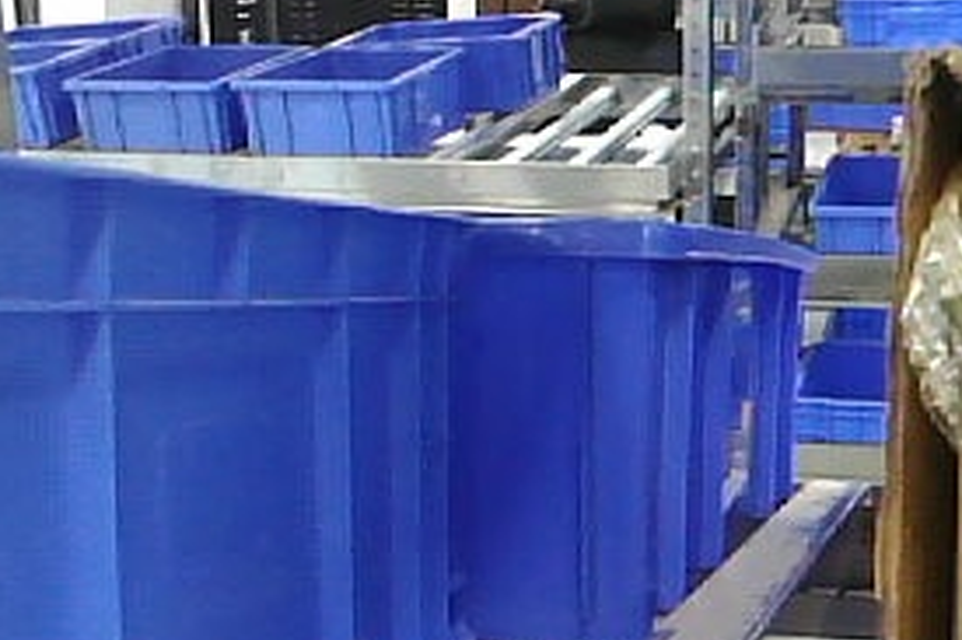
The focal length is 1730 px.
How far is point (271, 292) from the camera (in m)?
0.463
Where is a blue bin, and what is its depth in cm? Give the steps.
Position in the image: (337, 103)
Opposite edges: (239, 101), (456, 101)
Apparent size = 456 - 239 = 217 px
Physical size ≈ 32.2 cm
Depth = focal length × physical size / apparent size = 1730 × 32.2 / 217 = 256.7 cm
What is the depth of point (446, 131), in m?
2.691
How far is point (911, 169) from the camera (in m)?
0.340
